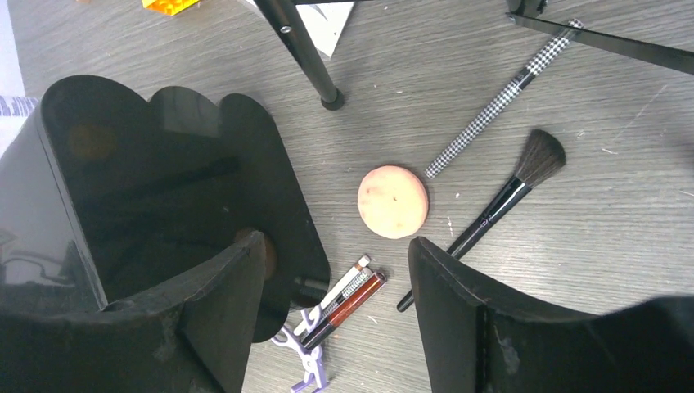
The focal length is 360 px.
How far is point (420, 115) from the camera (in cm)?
26.9
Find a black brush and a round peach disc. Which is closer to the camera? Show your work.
Black brush: pixel (543, 157), depth: about 22.2 cm
Round peach disc: pixel (391, 196), depth: about 27.9 cm
Comparison: 22.2 < 27.9
Closer to the camera: black brush
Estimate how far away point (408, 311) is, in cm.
30.1
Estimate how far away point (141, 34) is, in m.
0.42
